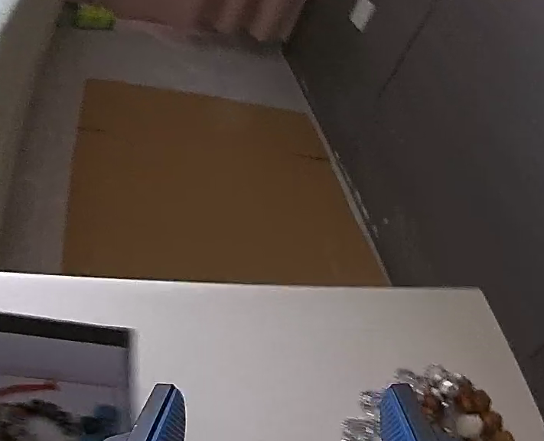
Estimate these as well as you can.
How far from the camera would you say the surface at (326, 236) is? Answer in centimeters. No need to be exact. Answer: Close to 104 centimeters.
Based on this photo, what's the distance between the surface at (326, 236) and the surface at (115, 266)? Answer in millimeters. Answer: About 469 millimeters apart.
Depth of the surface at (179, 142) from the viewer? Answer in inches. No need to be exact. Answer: Approximately 43 inches.
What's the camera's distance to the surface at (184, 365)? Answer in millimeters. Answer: Maybe 242 millimeters.
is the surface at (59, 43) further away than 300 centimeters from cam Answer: Nope.
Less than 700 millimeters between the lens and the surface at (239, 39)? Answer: Nope.
